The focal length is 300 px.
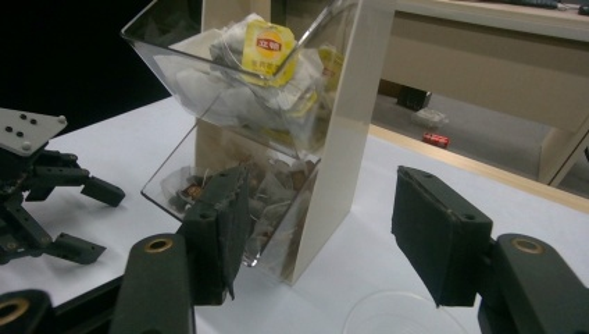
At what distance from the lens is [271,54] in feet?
0.565

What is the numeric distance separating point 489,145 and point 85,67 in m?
1.957

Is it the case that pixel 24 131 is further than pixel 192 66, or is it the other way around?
pixel 24 131

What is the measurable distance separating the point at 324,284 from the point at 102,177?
30.9 cm

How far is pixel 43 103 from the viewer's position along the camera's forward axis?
816 mm

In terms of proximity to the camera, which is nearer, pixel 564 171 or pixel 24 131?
pixel 24 131

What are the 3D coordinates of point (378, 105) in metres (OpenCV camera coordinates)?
(0.582, -0.424, 2.079)

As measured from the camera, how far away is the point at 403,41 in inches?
56.89

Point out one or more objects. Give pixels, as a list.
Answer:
- two-tier clear dispenser (278,139)
- clear round lid (396,316)

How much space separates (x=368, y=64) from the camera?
22.9cm

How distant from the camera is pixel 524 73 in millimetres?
1251

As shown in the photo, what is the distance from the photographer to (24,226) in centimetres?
24.3

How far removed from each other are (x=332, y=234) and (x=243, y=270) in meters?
0.102

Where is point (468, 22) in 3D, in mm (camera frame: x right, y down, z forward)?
(738, -606, 1264)

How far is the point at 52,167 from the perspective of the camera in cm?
29.9

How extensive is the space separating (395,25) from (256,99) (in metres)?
1.496

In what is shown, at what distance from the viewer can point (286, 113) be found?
180 millimetres

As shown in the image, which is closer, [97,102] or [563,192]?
[563,192]
